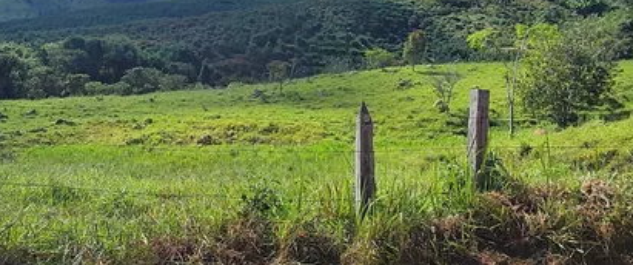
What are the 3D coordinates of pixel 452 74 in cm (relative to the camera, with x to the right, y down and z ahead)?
(1049, -492, 5884)

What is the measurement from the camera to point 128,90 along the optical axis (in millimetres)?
72103

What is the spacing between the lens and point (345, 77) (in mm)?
72455

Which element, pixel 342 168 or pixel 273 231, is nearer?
pixel 273 231

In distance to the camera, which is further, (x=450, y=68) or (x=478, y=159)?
(x=450, y=68)

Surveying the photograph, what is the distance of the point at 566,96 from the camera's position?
121 feet

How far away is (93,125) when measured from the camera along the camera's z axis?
42.9m

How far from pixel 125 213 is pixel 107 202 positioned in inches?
28.6

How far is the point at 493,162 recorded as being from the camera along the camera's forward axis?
611 cm

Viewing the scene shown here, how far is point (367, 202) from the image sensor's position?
5375 mm

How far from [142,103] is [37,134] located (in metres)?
20.7

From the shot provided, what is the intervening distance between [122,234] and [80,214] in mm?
1275

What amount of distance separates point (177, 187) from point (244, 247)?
2522mm

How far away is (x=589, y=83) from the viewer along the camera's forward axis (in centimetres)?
3745

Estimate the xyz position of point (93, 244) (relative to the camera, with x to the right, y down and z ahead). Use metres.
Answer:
(-1.58, 0.80, 4.52)

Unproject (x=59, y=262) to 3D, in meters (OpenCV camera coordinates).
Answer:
(-1.76, 0.91, 4.33)

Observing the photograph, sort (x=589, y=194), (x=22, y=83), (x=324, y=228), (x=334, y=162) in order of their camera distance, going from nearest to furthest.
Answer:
(x=324, y=228)
(x=589, y=194)
(x=334, y=162)
(x=22, y=83)

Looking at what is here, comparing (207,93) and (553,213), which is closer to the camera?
(553,213)

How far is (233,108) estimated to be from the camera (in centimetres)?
5491

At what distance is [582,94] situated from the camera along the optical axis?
37.3 m

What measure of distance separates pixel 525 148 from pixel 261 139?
83.2 feet

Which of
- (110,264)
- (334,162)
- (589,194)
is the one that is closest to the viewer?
(110,264)

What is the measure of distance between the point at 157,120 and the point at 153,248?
42.1m
